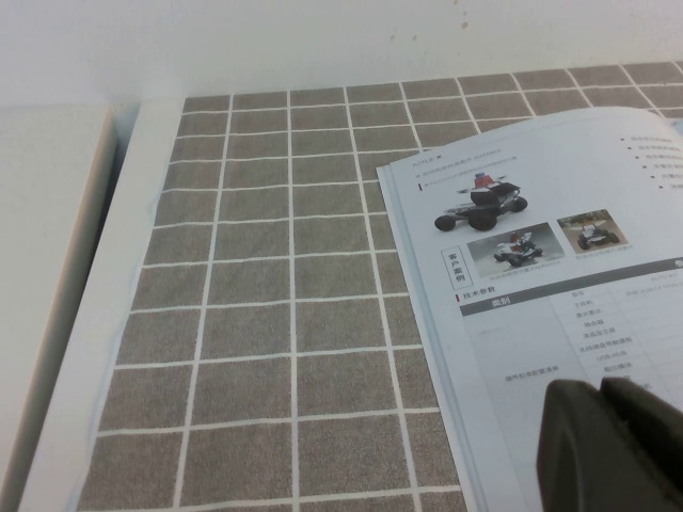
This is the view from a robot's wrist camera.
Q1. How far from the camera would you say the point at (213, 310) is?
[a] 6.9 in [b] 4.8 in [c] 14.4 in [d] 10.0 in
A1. c

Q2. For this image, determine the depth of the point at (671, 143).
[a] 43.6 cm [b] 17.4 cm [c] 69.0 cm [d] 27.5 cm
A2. a

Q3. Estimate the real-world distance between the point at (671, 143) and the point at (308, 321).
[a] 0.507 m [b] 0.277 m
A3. b

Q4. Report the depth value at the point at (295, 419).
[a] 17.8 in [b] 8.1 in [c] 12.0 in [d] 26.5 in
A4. c

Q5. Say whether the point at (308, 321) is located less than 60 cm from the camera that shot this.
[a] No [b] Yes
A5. b

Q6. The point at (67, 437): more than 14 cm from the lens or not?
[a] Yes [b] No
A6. a

